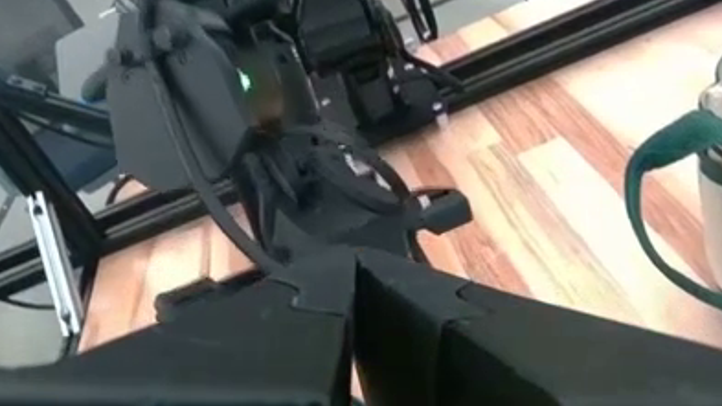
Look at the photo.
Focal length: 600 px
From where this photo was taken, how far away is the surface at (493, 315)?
Around 68 mm.
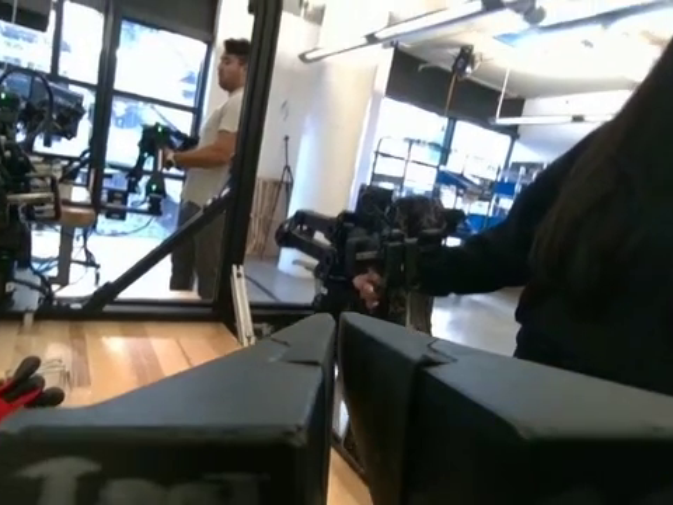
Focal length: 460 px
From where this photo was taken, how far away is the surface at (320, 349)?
Around 74 mm.
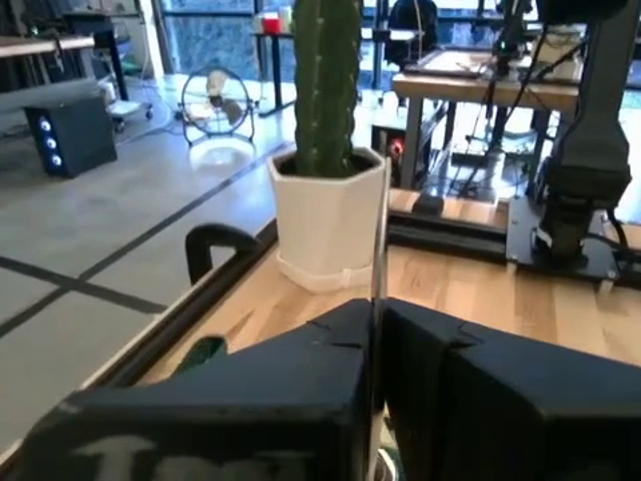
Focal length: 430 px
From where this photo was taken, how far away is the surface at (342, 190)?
Around 438 mm.
